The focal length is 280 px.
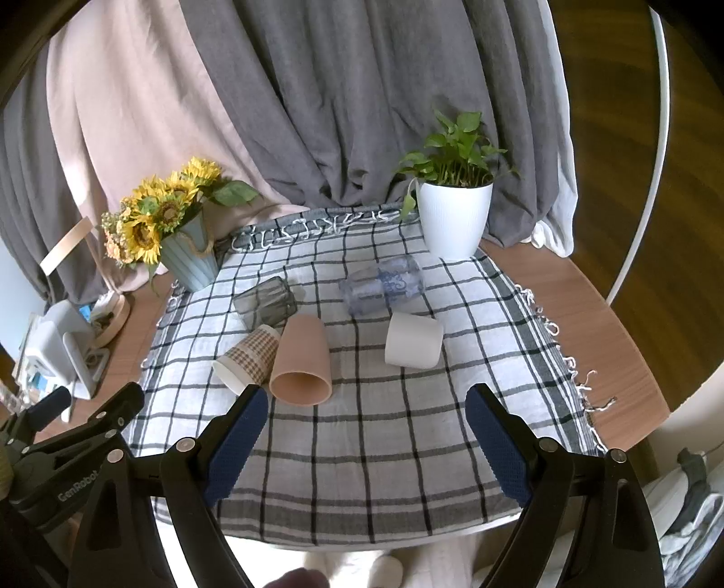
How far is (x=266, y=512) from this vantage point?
23.9 cm

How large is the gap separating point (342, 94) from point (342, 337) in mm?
466

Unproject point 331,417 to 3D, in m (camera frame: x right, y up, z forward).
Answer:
(-0.042, -0.130, 0.323)

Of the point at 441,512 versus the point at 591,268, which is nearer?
the point at 441,512

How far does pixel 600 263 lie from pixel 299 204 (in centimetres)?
70.5

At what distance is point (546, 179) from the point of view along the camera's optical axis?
406mm

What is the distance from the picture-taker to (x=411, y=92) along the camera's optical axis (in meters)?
0.427

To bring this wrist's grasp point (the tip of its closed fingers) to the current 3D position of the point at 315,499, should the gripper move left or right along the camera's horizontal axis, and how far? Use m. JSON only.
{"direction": "left", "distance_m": 0.056}

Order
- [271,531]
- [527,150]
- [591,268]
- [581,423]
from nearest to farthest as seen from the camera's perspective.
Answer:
[271,531] → [581,423] → [527,150] → [591,268]

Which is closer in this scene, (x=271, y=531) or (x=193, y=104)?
(x=271, y=531)

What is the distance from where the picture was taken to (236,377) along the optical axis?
1.006 ft

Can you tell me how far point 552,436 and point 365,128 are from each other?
565 millimetres

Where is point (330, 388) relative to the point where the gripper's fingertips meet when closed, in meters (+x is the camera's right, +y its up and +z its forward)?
(-0.043, -0.054, 0.188)

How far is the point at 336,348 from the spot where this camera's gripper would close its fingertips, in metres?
0.272

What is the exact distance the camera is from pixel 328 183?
0.573 m

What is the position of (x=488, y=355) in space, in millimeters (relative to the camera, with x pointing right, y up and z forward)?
(168, -61, 352)

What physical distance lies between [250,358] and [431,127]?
540mm

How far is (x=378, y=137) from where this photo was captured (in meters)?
0.458

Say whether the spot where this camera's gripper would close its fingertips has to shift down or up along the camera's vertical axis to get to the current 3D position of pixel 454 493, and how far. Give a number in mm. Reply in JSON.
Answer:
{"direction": "down", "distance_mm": 156}

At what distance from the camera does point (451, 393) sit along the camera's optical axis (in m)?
0.324

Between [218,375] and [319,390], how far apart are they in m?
0.150

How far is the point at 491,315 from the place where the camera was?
1.318ft

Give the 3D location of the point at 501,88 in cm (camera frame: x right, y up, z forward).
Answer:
(23.9, 39.2, 32.9)

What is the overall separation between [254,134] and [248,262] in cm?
29.0

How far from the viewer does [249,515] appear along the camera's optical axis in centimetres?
23.5

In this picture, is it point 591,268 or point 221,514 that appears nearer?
point 221,514

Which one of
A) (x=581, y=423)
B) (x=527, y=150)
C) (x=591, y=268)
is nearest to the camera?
(x=581, y=423)
